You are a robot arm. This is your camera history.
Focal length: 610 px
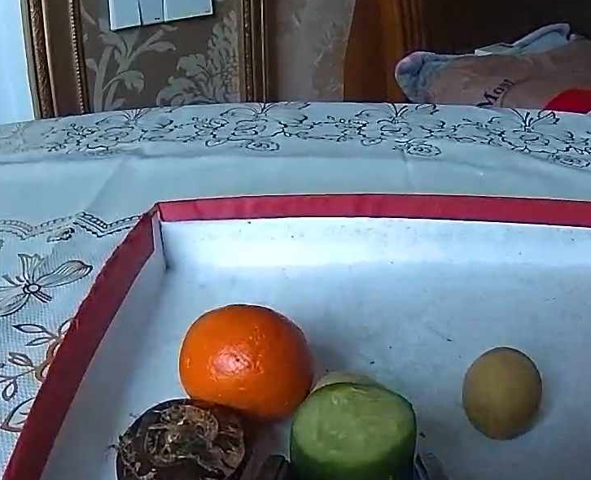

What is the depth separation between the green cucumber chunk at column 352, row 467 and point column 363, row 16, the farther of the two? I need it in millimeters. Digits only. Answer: 1008
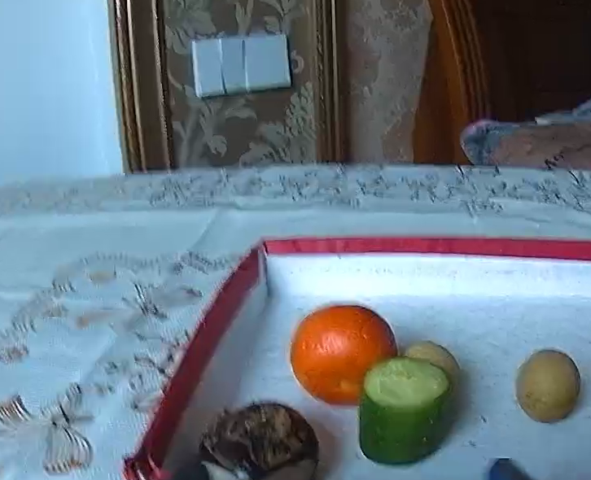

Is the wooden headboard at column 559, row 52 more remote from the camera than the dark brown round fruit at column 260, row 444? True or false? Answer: true
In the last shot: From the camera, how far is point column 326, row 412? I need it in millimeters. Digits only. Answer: 246
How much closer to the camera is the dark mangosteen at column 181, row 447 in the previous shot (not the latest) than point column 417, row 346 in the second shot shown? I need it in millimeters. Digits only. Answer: 85
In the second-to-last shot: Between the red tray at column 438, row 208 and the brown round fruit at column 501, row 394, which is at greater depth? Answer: red tray
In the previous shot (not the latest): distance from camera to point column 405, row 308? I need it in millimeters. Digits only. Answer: 260
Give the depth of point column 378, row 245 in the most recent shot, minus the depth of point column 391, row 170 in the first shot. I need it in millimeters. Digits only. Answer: -75
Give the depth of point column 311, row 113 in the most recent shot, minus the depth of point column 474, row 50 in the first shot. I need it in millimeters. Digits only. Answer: -184
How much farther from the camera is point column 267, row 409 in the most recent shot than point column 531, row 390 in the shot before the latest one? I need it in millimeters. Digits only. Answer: 29
